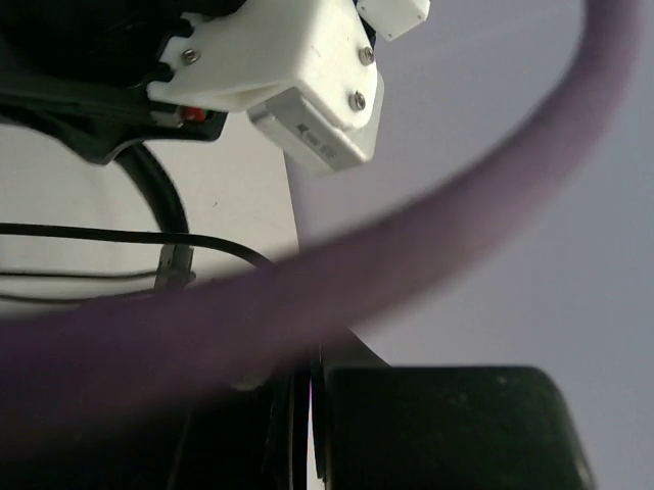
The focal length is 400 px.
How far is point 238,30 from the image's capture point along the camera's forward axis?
0.126m

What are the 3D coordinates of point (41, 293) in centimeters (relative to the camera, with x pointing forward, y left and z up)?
(36.7, 26.5, -3.9)

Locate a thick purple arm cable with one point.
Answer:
(429, 235)

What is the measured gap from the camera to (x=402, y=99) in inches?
22.60

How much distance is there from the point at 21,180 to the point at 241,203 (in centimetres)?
27.5

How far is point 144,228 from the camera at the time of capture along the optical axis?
18.00 inches

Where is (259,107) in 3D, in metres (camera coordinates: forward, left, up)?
(0.124, 0.021, 0.044)

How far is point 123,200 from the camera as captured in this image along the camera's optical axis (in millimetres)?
439

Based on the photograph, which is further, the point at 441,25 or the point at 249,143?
the point at 249,143

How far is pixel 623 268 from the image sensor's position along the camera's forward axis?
469 millimetres

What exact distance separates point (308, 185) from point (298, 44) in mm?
570

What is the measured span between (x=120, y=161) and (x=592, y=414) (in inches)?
23.74

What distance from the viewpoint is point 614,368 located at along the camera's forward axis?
1.606 ft

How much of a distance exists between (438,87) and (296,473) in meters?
0.555

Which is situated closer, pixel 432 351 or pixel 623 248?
pixel 623 248

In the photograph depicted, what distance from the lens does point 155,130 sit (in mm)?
159

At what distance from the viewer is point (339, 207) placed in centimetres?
65.7
